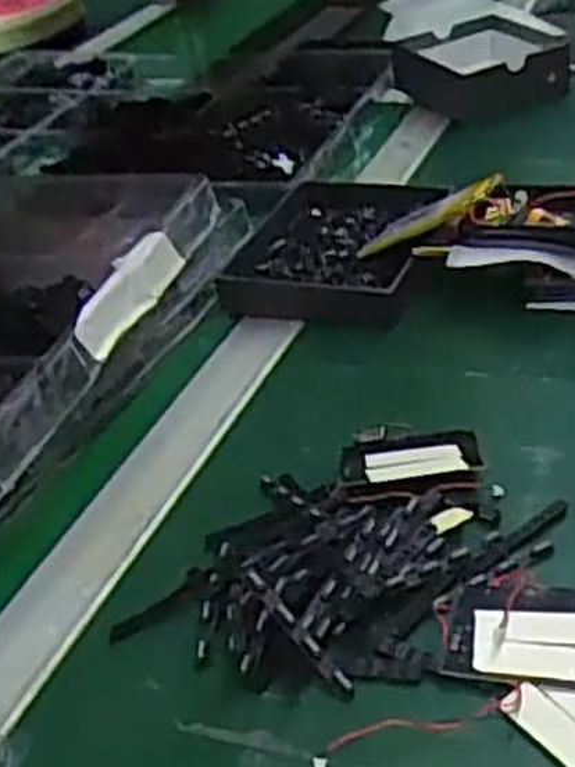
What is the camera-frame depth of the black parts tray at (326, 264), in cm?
65.9
